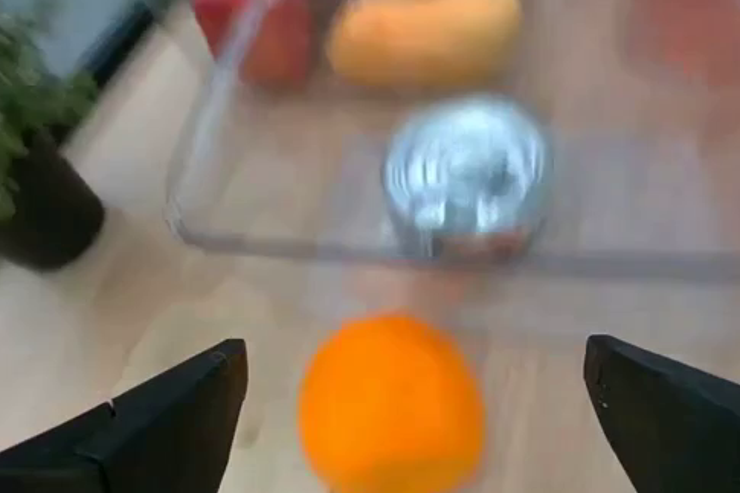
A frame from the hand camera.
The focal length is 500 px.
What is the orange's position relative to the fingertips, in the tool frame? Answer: 3 mm to the left, 52 mm down and 52 mm forward to get there.
